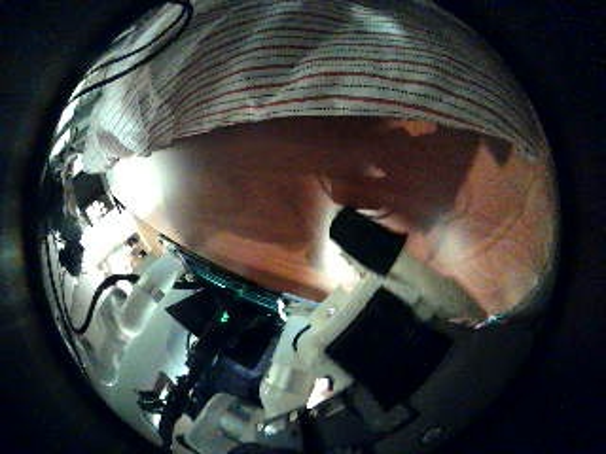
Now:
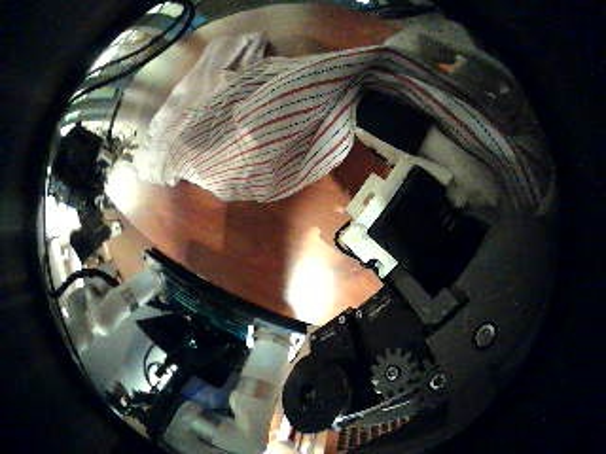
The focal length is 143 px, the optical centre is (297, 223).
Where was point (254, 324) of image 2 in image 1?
[284, 299]
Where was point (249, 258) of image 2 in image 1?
[237, 219]
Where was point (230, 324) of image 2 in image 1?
[258, 297]
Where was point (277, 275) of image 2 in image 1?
[295, 245]
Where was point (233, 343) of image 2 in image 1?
[265, 314]
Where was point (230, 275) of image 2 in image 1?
[224, 250]
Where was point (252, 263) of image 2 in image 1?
[247, 228]
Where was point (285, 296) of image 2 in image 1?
[315, 278]
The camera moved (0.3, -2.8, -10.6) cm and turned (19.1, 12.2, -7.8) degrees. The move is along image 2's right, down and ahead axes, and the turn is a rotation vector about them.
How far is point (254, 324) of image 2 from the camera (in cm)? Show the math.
Same point in image 1: (284, 299)
Lens distortion: too large to triangulate
Depth ≈ 29.2 cm
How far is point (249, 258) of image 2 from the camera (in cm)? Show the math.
Same point in image 1: (237, 219)
Lens distortion: small
With the camera's turn undone = (237, 219) rotated by (-19.1, -12.2, 7.8) degrees = (191, 259)
Shift in x = 191 - 249 = -58 px
Pixels from centre = 191 - 297 = -106 px
Depth = (focal length * move right - pixels from centre * move ahead) / shift = (143 * 0.3 - (-106) * (-10.6)) / (-58) = (42.9 - 1123.6) / (-58) = -1080.7 / (-58) = 18.6 cm
